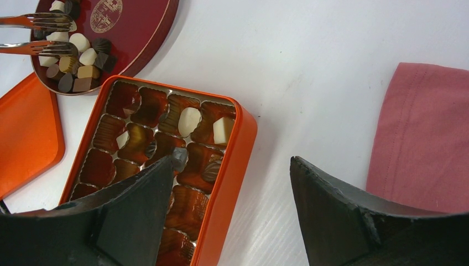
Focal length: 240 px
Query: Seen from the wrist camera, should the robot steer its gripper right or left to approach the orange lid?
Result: Left
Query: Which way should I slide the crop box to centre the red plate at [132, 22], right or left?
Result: Left
